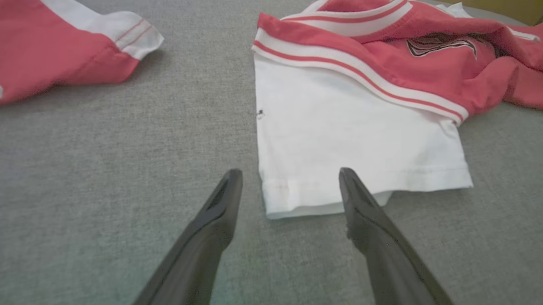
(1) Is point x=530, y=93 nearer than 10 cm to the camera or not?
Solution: No.
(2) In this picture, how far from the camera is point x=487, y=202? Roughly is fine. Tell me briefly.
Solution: Maybe 14 cm.
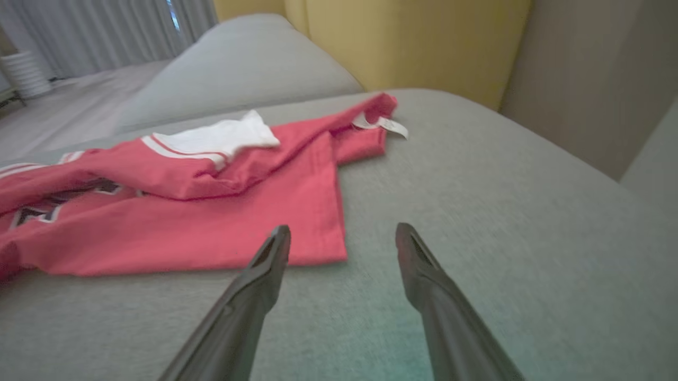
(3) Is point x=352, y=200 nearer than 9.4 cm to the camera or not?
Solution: No.
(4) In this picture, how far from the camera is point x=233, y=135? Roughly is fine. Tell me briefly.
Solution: Maybe 26 cm.
